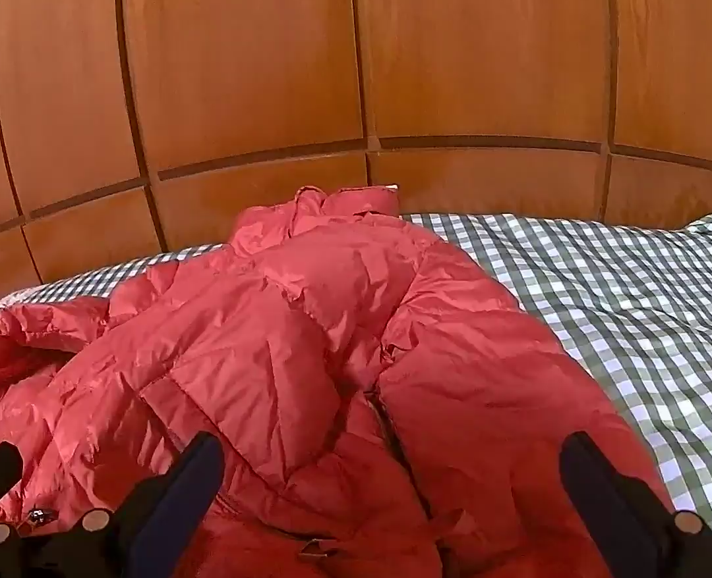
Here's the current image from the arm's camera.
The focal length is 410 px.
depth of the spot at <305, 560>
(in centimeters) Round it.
About 16 cm.

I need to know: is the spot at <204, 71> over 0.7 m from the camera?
No.

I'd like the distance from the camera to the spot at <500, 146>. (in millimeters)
About 562 mm.

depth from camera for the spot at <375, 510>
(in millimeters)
About 196 mm.

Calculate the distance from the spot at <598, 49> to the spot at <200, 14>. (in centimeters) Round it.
About 60 cm.

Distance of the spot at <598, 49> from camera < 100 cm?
Yes.

